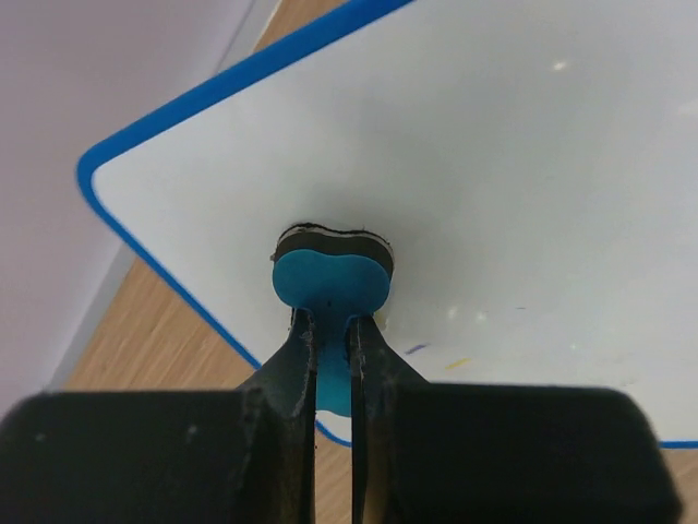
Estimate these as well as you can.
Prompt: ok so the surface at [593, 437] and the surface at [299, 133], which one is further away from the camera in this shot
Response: surface at [299, 133]

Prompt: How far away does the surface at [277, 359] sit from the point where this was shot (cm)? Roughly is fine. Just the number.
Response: 10

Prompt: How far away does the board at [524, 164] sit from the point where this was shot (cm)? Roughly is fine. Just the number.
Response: 12

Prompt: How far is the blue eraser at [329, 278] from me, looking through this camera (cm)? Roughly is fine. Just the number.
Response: 13

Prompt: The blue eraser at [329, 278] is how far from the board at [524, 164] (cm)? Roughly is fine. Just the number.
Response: 7

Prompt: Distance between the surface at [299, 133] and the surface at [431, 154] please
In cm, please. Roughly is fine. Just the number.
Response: 4

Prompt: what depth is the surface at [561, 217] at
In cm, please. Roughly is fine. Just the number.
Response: 13

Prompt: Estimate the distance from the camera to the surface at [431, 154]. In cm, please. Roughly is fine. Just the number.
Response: 12

